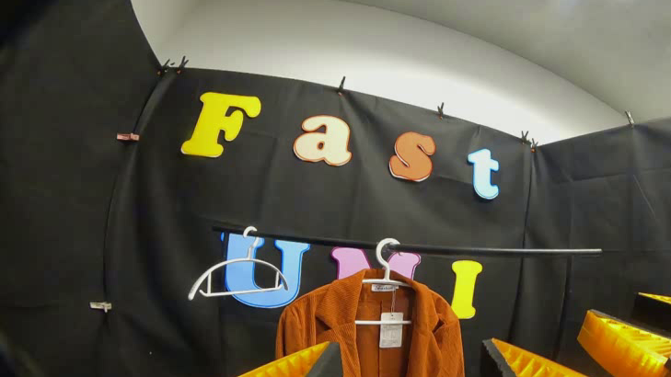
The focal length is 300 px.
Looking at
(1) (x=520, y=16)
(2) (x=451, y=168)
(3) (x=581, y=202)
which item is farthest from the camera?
(1) (x=520, y=16)

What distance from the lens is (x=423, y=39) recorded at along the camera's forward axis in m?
2.05

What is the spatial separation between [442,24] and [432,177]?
198.7 cm

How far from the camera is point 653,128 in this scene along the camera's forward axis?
2.431 feet

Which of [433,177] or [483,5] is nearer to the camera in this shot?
[433,177]

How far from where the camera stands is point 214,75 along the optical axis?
127.3 centimetres

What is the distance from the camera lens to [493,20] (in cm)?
186.9

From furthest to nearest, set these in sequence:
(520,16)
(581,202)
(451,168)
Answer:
(520,16) → (451,168) → (581,202)

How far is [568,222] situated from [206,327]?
1505 millimetres

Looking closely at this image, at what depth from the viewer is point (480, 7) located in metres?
1.80

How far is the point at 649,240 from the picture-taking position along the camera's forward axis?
0.62 meters

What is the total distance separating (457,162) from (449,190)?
0.18m

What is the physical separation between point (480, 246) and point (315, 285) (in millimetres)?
737

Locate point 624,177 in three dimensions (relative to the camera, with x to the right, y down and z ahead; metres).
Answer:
(1.197, -0.085, 0.793)

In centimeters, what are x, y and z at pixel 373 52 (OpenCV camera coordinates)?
(21.2, -111.0, 190.4)

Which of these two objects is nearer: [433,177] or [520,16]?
[433,177]

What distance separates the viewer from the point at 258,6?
6.359 ft

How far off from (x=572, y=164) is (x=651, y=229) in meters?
0.51

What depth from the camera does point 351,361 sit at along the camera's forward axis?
46.4cm

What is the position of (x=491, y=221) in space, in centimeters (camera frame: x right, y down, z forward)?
(71.0, 16.6, 119.8)

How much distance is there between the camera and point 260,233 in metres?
0.75

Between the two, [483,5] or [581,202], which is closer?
[581,202]

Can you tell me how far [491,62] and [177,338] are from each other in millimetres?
2936
